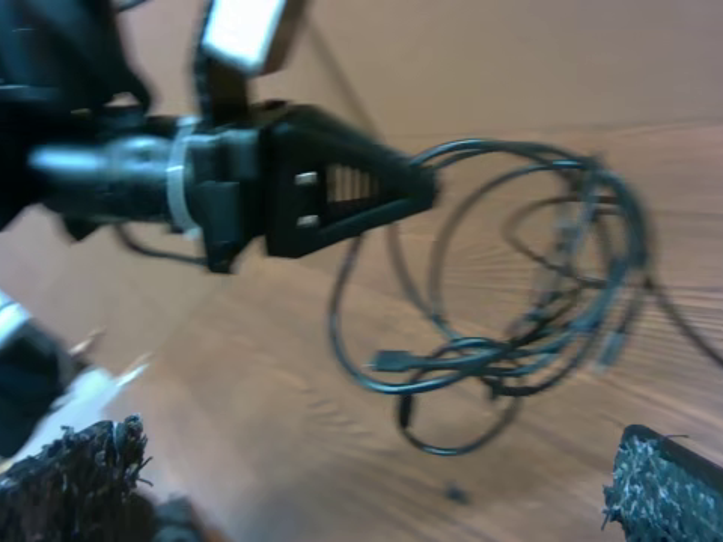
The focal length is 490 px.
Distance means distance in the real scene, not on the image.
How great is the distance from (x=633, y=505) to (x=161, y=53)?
101.9 centimetres

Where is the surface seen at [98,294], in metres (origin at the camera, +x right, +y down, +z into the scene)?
(-0.487, 0.043, 0.923)

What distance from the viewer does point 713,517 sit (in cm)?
6.7

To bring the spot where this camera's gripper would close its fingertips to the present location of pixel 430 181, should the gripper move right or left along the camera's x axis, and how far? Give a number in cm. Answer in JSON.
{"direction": "right", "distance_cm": 2.9}

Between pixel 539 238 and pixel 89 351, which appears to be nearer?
pixel 539 238

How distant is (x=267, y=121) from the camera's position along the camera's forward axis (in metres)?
0.21

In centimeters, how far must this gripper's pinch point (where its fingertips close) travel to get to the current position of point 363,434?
46.7

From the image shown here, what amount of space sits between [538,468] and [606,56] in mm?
519

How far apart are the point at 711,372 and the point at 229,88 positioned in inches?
16.12

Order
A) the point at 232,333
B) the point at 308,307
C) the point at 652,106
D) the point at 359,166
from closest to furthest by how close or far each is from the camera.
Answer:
1. the point at 359,166
2. the point at 652,106
3. the point at 308,307
4. the point at 232,333

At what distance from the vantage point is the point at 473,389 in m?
0.50

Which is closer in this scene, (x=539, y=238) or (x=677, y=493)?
(x=677, y=493)

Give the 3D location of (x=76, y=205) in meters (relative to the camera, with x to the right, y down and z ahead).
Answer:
(-0.139, -0.032, 0.243)

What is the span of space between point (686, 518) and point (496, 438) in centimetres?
39.6

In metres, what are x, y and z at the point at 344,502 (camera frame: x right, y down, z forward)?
(-0.017, 0.232, 0.490)

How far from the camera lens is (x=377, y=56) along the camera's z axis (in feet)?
3.07

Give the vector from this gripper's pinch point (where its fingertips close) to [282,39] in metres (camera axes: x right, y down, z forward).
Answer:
(-0.037, -0.134, 0.116)

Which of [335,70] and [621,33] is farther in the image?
[335,70]

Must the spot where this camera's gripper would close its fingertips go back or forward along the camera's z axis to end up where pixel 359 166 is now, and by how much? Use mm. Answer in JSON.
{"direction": "forward", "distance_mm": 126}

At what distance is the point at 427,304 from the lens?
630 millimetres

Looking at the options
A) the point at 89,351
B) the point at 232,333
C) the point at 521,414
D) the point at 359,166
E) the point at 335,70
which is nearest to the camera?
the point at 359,166

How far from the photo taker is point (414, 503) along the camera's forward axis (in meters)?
0.45

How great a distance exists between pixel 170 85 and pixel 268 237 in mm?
826

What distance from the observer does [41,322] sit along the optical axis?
879 mm

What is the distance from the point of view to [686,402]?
1.229 ft

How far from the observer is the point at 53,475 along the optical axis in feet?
0.24

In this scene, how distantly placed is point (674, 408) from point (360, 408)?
316 mm
